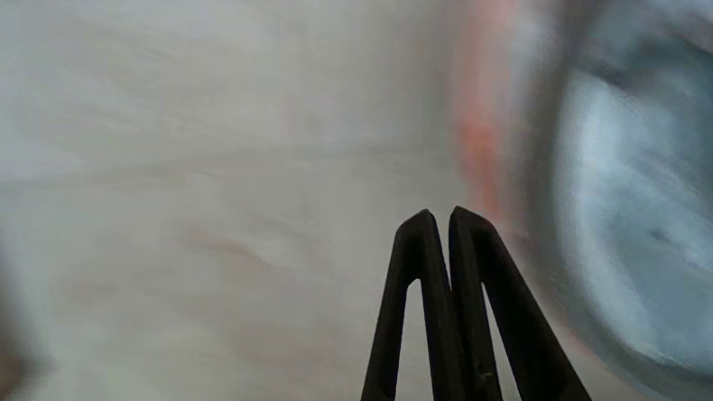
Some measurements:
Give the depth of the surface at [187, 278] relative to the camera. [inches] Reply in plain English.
About 22.2 in.

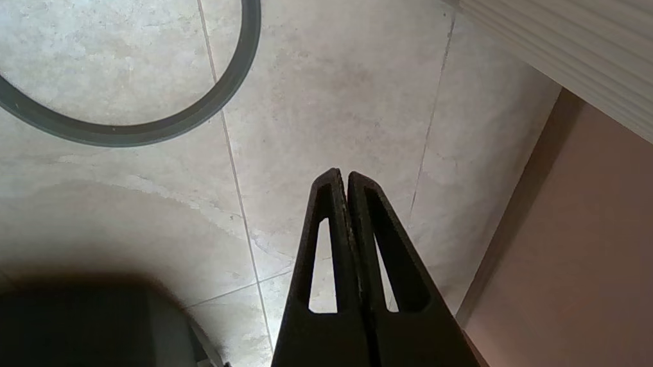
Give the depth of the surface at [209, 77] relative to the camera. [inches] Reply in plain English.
About 17.2 in.

